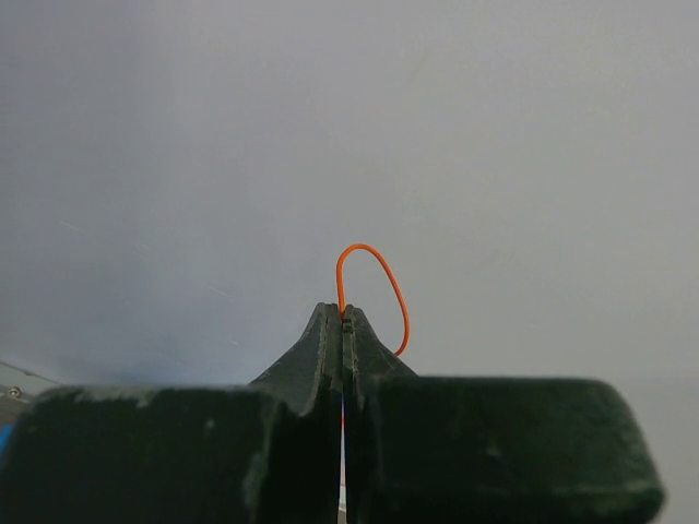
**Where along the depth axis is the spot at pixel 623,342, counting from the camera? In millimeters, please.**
Close to 370 mm.

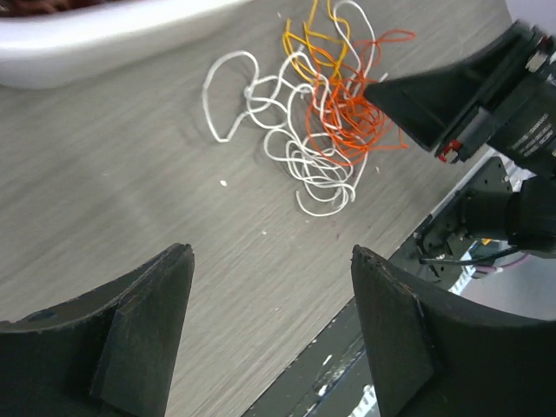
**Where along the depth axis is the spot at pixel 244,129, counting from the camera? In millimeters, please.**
Close to 314 mm.

